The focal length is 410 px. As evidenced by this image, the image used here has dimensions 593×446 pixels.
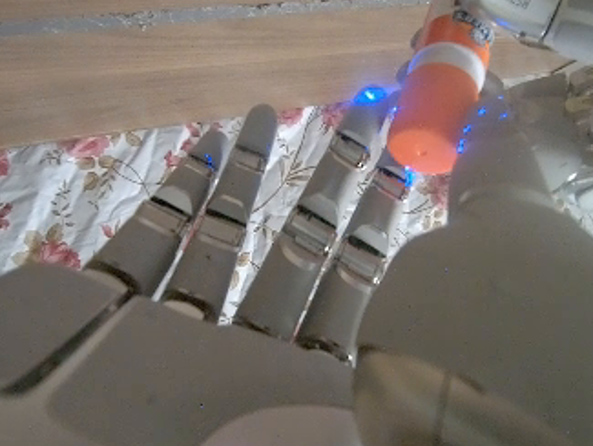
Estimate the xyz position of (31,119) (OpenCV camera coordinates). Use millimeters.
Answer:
(-289, -104, 451)

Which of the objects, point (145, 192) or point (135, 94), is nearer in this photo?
point (135, 94)

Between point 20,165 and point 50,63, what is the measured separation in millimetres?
231

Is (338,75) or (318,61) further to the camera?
(338,75)

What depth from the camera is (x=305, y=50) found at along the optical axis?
447mm

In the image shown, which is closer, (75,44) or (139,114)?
(75,44)

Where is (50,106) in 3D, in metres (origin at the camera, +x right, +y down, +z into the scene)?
(-0.257, -0.112, 0.431)

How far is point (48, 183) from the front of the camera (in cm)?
53.2

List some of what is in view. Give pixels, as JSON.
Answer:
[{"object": "orange cylindrical cap", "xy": [436, 97]}]

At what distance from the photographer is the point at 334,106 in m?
0.653

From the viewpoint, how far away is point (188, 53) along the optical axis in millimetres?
395

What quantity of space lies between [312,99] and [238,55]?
0.203 m

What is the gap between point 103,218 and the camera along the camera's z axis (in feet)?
1.794

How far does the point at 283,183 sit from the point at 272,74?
0.170 meters

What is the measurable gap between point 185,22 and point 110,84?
0.124 m

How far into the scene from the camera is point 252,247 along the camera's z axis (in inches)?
23.66

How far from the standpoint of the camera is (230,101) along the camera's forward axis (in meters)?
0.537

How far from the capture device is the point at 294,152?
62.9 cm
